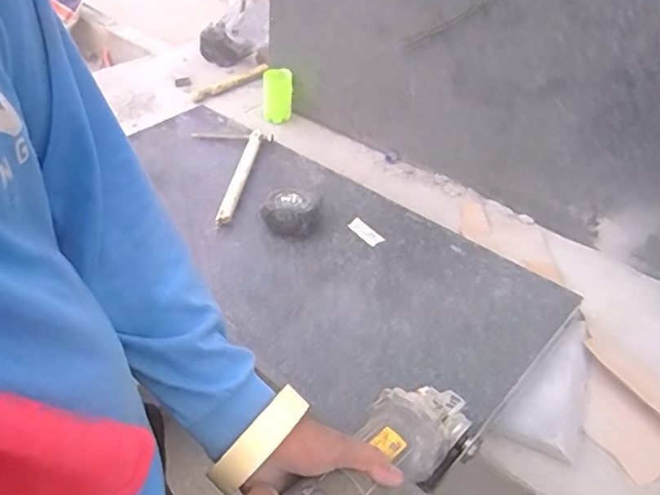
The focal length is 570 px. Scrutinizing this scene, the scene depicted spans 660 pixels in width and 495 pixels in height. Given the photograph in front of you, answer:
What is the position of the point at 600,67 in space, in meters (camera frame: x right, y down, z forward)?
(0.344, -0.233, 0.770)

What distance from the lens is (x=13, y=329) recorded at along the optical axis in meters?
0.22

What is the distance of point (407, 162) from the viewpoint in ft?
3.41

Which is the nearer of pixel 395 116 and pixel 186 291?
pixel 186 291

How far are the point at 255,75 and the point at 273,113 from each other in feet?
0.62

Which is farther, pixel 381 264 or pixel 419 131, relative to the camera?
pixel 419 131

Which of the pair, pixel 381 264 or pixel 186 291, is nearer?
pixel 186 291

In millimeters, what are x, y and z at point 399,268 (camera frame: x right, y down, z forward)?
(89, 27, 775)

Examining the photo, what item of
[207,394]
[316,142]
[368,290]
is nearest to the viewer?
[207,394]

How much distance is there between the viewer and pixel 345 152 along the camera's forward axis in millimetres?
1092

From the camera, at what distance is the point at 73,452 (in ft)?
0.70

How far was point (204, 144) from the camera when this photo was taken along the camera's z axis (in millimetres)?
999

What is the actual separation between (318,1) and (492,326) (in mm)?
670

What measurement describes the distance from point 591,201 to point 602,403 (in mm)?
322

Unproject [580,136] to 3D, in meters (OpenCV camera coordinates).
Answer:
(0.347, -0.157, 0.838)

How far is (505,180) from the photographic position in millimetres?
937

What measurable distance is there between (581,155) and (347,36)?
44.5 cm

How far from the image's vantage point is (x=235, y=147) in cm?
98.5

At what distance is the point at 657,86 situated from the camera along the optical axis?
2.438ft

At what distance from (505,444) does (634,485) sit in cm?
12.6

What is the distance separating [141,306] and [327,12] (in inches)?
31.62

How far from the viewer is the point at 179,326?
399 mm

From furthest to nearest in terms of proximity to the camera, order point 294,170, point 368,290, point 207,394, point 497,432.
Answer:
point 294,170
point 368,290
point 497,432
point 207,394
